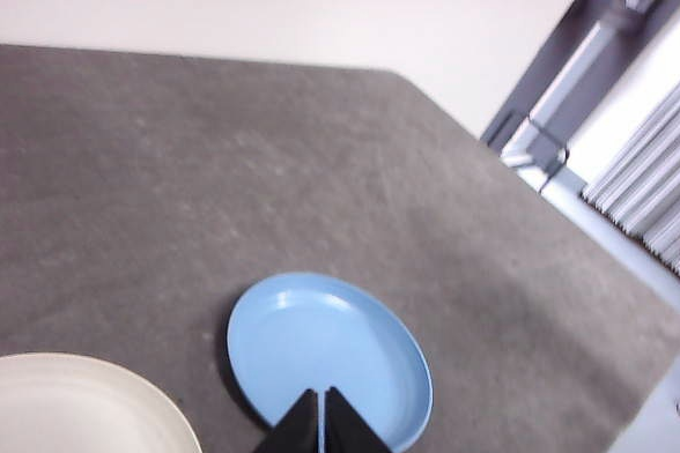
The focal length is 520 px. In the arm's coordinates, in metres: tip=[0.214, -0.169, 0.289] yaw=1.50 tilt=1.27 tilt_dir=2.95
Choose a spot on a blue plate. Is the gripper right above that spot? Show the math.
Blue plate: pixel (325, 351)
Where the gripper would land: below the picture
Gap right in the picture ≈ 0.098 m
Gap up in the picture ≈ 0.271 m
Picture right, in the arm's axes = (cos(yaw), sin(yaw)) = (cos(1.50), sin(1.50)) = (0.071, 0.997)
Picture up, in the arm's axes = (-sin(yaw), cos(yaw)) = (-0.997, 0.071)
Move = gap right × picture right + gap up × picture up = 0.098 × (0.071, 0.997) + 0.271 × (-0.997, 0.071) = (-0.263, 0.117) m
Goal = tip + move = (0.214, -0.169) + (-0.263, 0.117) = (-0.049, -0.052) m
Length of the move = √((-0.263)² + 0.117²) = 0.288 m
Lined up (within 0.02 m)? 0.288 ≥ 0.02, so no
